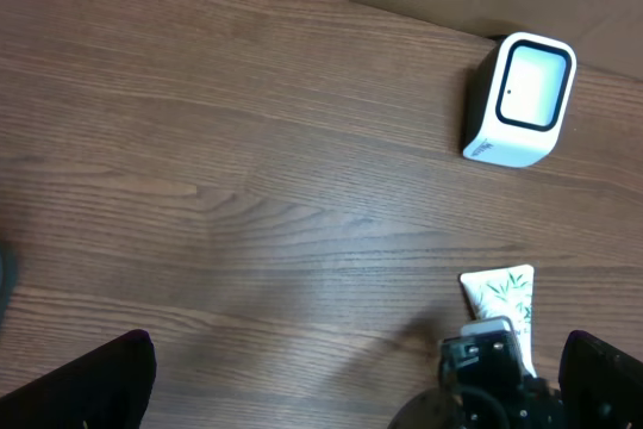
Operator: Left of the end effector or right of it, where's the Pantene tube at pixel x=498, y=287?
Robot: right
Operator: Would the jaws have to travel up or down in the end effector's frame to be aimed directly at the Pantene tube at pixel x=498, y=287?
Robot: down
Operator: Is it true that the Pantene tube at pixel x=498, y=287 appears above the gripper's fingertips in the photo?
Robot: yes
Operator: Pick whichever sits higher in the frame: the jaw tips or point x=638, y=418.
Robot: the jaw tips
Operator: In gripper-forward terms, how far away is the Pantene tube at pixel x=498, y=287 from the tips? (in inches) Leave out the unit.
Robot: 11.4
